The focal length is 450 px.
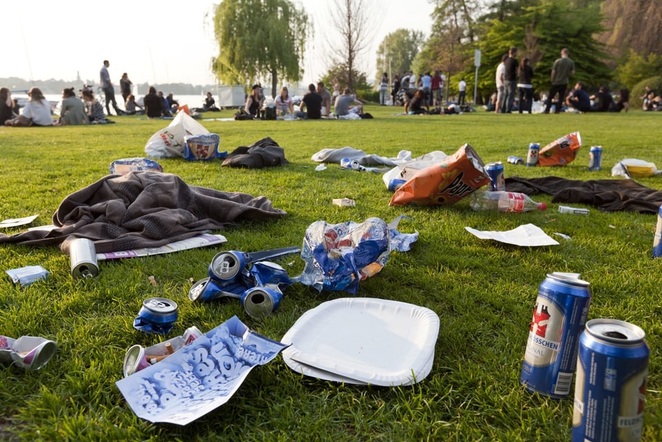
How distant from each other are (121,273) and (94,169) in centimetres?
357

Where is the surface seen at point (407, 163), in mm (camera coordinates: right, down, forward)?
(739, -558, 4316)

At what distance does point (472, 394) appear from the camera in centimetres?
146

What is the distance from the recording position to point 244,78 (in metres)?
28.0

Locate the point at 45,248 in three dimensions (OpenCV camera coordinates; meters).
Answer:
(-1.72, 0.17, 2.68)

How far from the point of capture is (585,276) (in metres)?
2.28

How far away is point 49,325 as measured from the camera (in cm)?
184

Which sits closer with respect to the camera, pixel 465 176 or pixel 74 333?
pixel 74 333

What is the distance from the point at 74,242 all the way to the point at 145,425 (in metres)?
1.47

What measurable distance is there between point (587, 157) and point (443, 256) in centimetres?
492

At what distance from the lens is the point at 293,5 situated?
92.2 ft

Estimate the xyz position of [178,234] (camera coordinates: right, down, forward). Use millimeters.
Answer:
(-981, 87, 2873)

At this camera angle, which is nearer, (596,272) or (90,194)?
(596,272)

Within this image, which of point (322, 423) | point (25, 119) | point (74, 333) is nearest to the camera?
point (322, 423)

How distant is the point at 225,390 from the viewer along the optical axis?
140 cm

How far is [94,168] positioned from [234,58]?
24.0 metres

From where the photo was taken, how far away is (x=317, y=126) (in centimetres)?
1186

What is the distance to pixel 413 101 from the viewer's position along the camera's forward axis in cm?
1769

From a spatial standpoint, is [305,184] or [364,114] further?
[364,114]

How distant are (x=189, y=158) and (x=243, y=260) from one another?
4.26 metres

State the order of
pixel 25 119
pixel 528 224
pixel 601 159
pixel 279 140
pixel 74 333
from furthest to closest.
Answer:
pixel 25 119 → pixel 279 140 → pixel 601 159 → pixel 528 224 → pixel 74 333

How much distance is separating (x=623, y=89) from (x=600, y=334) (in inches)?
932

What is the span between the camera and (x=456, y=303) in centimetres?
204
